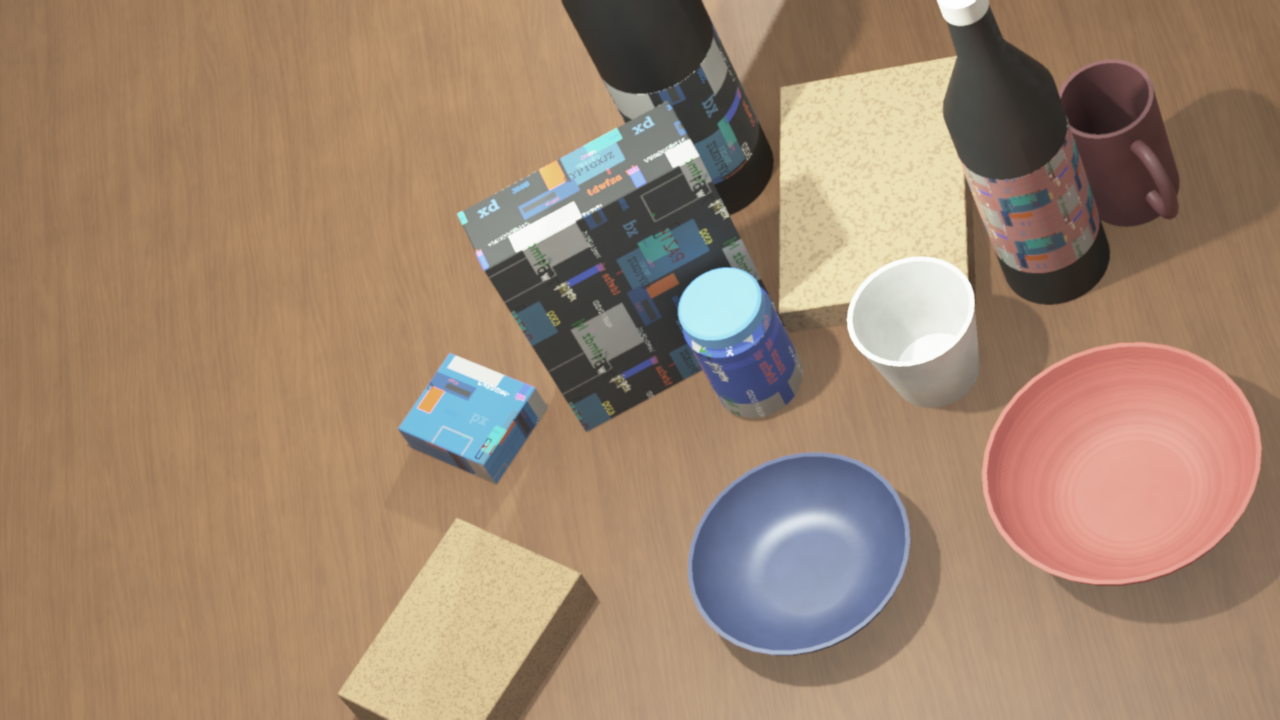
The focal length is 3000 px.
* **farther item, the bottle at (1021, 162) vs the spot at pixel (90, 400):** the spot at pixel (90, 400)
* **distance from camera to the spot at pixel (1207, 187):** 209 centimetres
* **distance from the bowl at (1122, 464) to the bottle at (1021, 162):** 21 centimetres
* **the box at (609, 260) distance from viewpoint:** 202 centimetres
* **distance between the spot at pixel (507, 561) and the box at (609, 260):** 22 centimetres
